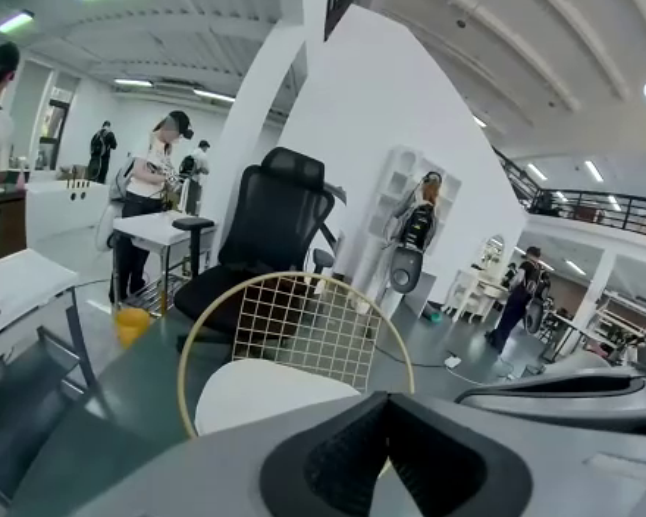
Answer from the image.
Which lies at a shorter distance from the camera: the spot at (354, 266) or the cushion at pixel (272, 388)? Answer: The cushion at pixel (272, 388).
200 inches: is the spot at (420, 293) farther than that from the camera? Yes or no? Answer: No.
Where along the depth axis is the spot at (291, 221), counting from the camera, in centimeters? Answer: 121.9 centimeters.
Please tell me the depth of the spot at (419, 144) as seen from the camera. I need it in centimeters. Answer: 251.0 centimeters.
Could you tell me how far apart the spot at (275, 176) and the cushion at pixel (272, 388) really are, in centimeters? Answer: 103.3 centimeters.
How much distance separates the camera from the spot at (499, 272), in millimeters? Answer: 2923 millimeters.
